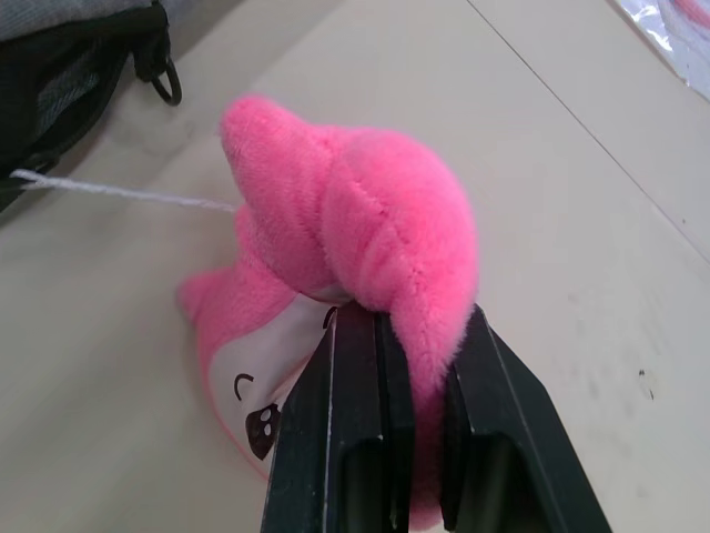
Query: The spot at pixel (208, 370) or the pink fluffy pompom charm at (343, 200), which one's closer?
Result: pink fluffy pompom charm at (343, 200)
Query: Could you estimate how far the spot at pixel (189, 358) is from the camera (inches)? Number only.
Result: 5.1
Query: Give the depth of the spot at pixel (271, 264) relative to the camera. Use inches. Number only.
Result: 3.9
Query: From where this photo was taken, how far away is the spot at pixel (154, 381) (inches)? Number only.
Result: 4.8
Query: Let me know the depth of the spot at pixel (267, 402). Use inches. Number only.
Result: 4.5
